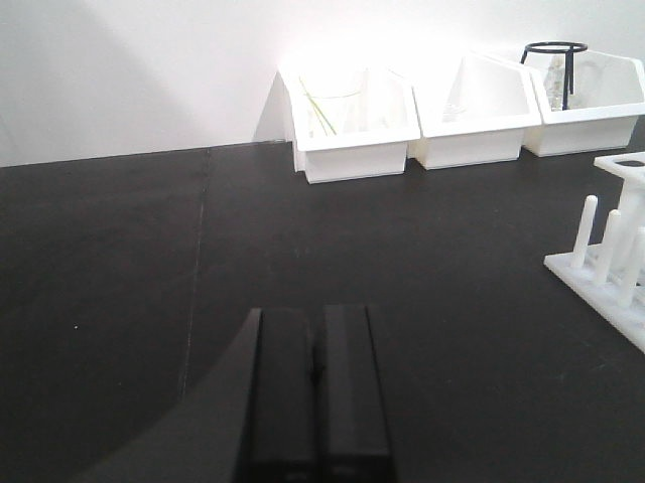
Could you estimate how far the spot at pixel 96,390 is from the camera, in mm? 351 mm.
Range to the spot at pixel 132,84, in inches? 30.5 in.
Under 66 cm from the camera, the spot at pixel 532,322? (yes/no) Yes.
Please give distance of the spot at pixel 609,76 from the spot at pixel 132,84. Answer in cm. 70.7 cm.
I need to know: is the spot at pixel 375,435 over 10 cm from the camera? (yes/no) No.
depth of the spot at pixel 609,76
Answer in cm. 72.1 cm.
